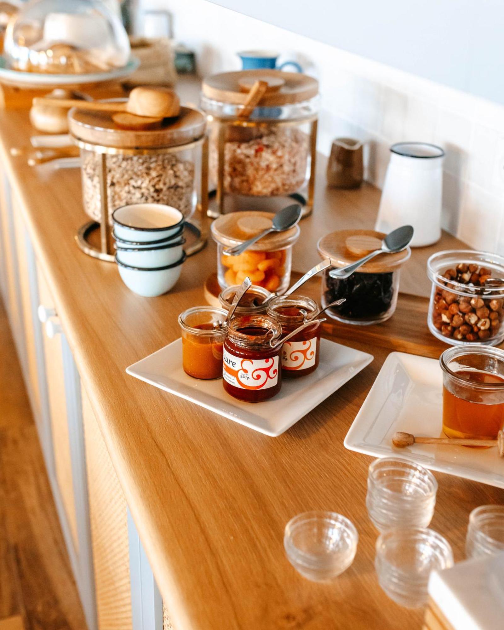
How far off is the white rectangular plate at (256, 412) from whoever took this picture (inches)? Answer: Approximately 45.5 in.
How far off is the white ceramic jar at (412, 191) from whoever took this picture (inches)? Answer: Approximately 59.3 in.
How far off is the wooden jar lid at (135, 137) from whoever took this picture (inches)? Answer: Approximately 55.6 in.
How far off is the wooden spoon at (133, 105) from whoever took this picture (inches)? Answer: Approximately 57.7 in.
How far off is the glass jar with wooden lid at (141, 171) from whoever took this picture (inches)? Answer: Approximately 57.2 in.
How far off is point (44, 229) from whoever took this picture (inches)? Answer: Approximately 61.2 in.
